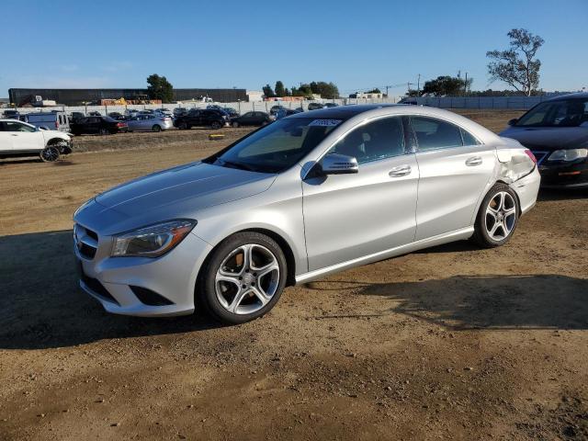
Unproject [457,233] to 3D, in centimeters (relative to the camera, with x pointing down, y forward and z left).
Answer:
(13, 525, -165)

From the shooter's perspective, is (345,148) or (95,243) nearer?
(95,243)

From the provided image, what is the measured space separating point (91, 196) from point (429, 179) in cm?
716

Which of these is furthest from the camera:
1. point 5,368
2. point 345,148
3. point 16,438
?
point 345,148

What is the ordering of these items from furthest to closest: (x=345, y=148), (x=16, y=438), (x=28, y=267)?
(x=28, y=267) > (x=345, y=148) > (x=16, y=438)

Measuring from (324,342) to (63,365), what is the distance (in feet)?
5.86

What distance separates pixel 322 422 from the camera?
2787 millimetres

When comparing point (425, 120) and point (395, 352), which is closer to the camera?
point (395, 352)

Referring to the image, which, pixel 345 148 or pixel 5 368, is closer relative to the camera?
pixel 5 368

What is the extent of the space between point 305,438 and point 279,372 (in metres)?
0.69

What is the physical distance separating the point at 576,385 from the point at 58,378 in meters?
3.19

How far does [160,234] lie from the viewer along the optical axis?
363 centimetres

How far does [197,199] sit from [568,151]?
6.31 metres

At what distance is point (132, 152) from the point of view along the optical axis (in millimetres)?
20422

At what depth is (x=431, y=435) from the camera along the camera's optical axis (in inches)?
104

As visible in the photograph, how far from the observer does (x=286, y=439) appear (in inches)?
105

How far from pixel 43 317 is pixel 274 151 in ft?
7.99

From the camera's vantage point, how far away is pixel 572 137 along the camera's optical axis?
7.97 meters

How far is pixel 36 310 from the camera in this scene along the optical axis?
4.32 metres

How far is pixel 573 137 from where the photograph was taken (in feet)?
26.1

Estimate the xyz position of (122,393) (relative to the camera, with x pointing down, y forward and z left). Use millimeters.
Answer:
(1047, 3135, 1036)

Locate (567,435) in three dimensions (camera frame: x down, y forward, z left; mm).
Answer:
(1084, 2609, -1376)

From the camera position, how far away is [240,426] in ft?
9.11
